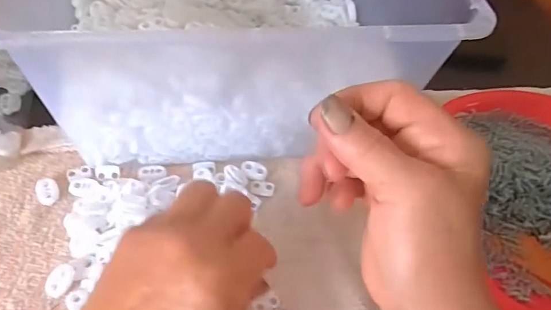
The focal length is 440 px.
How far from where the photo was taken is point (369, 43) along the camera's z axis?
32.4 centimetres

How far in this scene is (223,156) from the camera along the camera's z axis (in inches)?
14.11

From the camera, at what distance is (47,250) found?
1.000ft

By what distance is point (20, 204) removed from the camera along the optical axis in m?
0.324

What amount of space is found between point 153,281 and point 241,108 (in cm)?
15.0

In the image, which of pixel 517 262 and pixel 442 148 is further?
pixel 517 262

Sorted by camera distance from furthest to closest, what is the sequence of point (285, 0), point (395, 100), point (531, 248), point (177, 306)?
point (285, 0) > point (531, 248) > point (395, 100) > point (177, 306)

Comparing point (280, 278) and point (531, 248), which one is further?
point (531, 248)

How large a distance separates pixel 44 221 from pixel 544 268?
37.1 cm

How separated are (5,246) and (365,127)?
0.261 m

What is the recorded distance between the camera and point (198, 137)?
33.0 centimetres

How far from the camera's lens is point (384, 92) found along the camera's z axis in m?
0.228

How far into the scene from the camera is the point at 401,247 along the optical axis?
20.3 cm

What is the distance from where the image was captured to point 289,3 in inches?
18.30

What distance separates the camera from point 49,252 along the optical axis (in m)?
0.304

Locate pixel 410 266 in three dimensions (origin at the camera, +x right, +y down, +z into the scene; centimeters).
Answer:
(6.1, 5.0, 20.1)

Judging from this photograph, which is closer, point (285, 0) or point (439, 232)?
point (439, 232)

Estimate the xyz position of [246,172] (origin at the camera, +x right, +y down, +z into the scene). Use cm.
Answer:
(-2.4, 1.4, 35.5)

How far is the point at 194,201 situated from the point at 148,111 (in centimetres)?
9.3

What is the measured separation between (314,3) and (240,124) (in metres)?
0.197

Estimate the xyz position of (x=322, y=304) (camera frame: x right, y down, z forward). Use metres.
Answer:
(0.032, 0.101, 0.298)

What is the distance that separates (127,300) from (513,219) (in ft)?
0.966

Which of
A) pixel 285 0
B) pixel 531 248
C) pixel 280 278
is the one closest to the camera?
pixel 280 278
